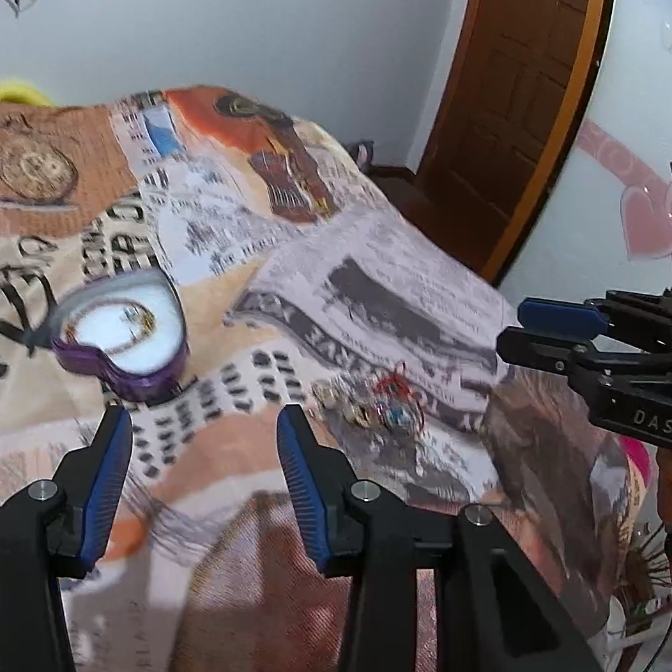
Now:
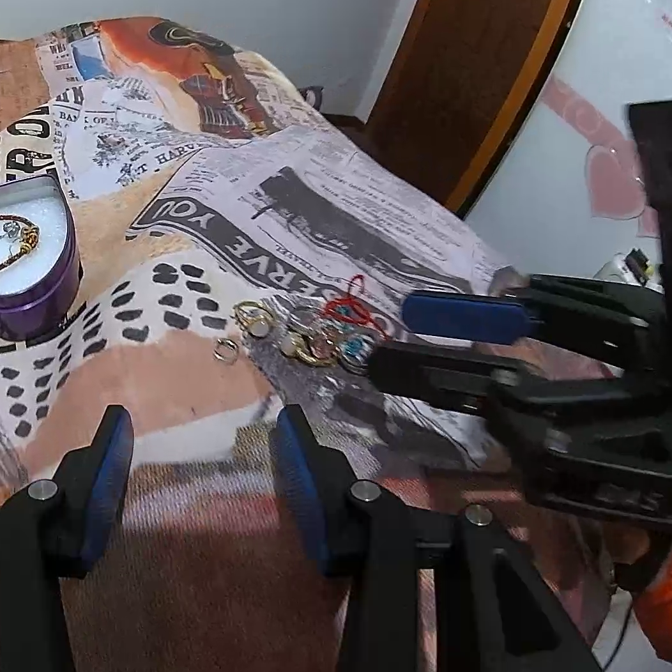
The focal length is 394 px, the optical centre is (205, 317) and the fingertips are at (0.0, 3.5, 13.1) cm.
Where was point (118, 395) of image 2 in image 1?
[234, 449]
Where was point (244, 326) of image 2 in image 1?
[319, 399]
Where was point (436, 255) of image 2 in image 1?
[469, 329]
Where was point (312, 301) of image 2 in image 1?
[367, 379]
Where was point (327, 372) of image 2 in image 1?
[376, 432]
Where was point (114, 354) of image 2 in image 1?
[230, 421]
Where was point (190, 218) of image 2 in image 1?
[276, 312]
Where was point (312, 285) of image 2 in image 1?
[367, 366]
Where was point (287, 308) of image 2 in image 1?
[349, 386]
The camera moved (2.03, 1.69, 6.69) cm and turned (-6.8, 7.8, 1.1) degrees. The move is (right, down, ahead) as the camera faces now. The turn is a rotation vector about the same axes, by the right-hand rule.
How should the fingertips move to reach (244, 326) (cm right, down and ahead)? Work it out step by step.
In image 1: (319, 399)
Lens distortion: too large to triangulate
Depth by eye: about 17.1 cm
Right of the camera = (x - centre x) * depth / focal length = (244 - 205) * 17.1 / 394 = 1.7 cm
Down from the camera = (y - centre y) * depth / focal length = (326 - 317) * 17.1 / 394 = 0.4 cm
From the fingertips = (right, down, depth) - fingertips = (1.7, 0.4, 17.1) - (0.0, 3.5, 13.1) = (1.7, -3.1, 4.0) cm
Between the fingers? no
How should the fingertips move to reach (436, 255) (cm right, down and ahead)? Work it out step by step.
In image 1: (469, 329)
Lens distortion: too large to triangulate
Depth by eye: about 26.5 cm
Right of the camera: about 18.0 cm
Down from the camera: about -4.8 cm
From the fingertips = (right, down, depth) - fingertips = (18.0, -4.8, 26.5) - (0.0, 3.5, 13.1) = (18.0, -8.3, 13.4) cm
Between the fingers? no
